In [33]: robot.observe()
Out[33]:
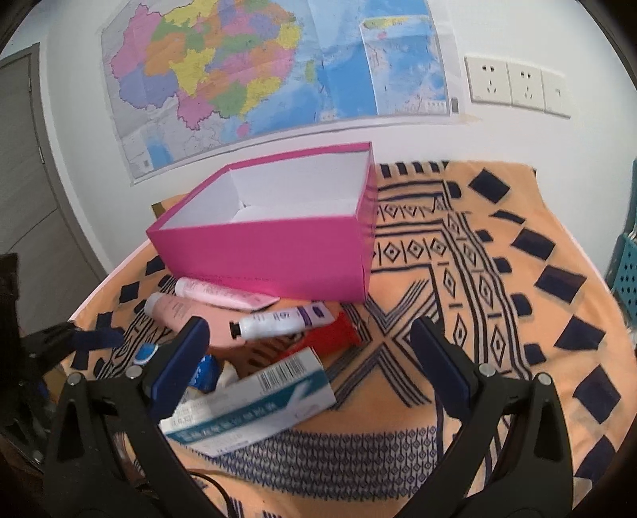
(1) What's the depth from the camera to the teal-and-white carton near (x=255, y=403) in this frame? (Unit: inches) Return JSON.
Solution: {"value_in": 4.8}
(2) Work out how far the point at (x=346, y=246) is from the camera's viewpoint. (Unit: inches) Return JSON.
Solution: {"value_in": 8.2}
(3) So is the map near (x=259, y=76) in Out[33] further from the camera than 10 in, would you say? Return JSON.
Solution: {"value": true}
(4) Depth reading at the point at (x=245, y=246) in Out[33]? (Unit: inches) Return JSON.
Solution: {"value_in": 9.5}
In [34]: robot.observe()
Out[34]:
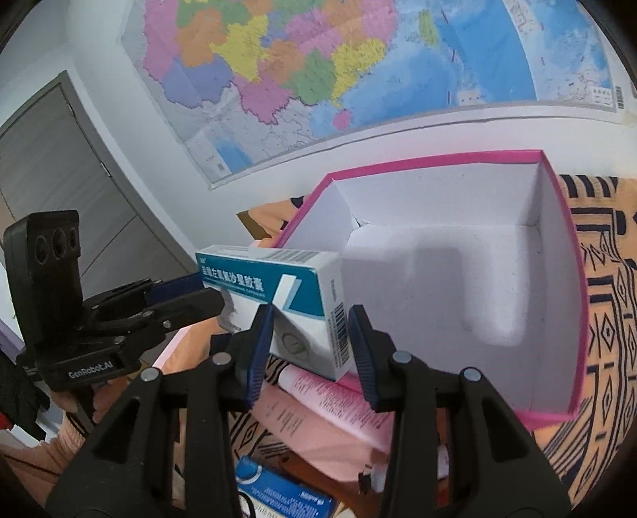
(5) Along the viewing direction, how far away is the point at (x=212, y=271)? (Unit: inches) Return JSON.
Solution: {"value_in": 6.1}
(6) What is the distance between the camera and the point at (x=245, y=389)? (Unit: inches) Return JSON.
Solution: {"value_in": 2.6}
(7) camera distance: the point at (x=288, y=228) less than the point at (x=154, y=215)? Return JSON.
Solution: {"value": true}
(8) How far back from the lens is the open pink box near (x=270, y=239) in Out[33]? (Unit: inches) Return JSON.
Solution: {"value_in": 8.9}
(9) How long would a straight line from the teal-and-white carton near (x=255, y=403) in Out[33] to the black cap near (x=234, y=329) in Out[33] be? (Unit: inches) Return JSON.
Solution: {"value_in": 3.9}
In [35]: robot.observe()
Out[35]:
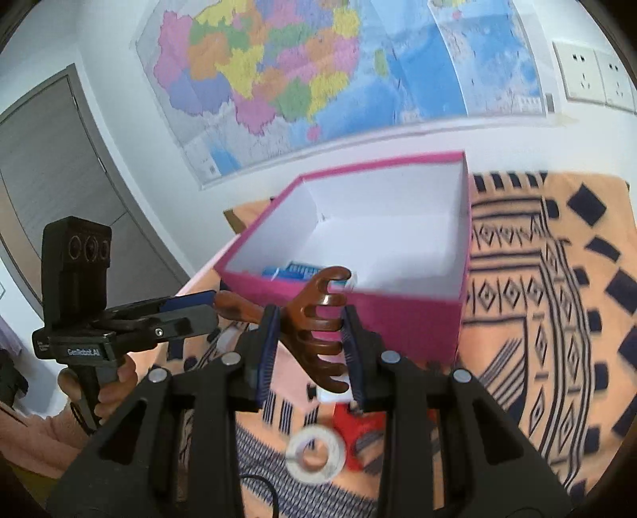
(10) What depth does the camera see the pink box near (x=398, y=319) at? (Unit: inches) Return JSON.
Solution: {"value_in": 6.7}
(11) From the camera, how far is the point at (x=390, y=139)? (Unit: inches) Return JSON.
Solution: {"value_in": 13.9}
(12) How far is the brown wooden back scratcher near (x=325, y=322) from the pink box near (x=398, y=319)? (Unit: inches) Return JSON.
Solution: {"value_in": 3.2}
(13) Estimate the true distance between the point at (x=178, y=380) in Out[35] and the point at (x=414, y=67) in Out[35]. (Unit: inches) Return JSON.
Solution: {"value_in": 15.9}
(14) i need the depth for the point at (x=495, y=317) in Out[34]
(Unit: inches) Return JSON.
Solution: {"value_in": 7.1}
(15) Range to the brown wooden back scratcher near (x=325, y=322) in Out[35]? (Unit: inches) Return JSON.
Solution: {"value_in": 4.6}
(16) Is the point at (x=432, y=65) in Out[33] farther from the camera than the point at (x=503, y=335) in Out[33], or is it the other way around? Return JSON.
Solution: {"value": "point at (x=432, y=65) in Out[33]"}
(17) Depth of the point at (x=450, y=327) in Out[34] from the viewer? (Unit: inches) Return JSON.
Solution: {"value_in": 8.1}
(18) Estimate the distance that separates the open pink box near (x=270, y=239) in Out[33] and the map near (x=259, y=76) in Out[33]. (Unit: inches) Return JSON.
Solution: {"value_in": 14.4}
